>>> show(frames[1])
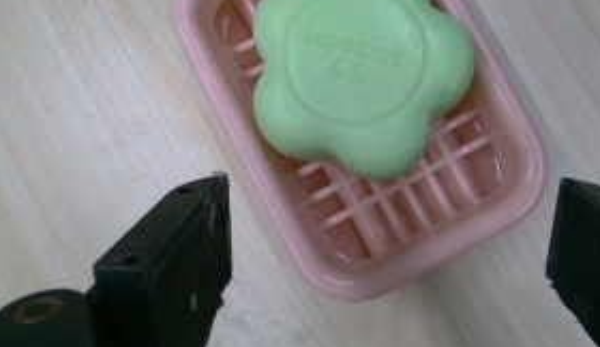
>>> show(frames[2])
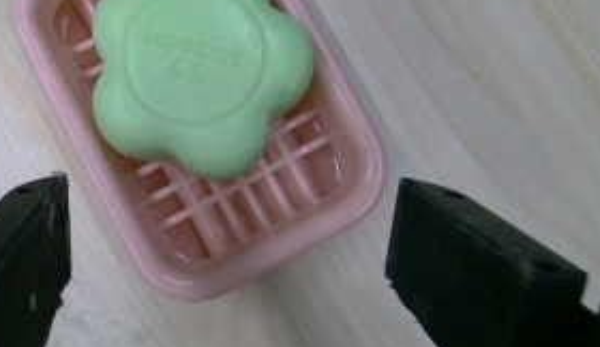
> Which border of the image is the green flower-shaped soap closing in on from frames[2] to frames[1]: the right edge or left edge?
Right edge.
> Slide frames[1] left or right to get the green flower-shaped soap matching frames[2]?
Left.
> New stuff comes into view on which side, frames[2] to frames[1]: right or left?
Left.
